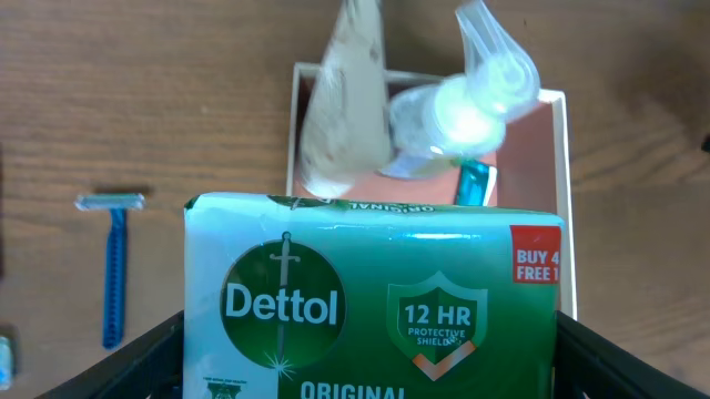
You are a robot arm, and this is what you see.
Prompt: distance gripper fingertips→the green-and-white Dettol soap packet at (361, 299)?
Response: That's about 2.3 centimeters.

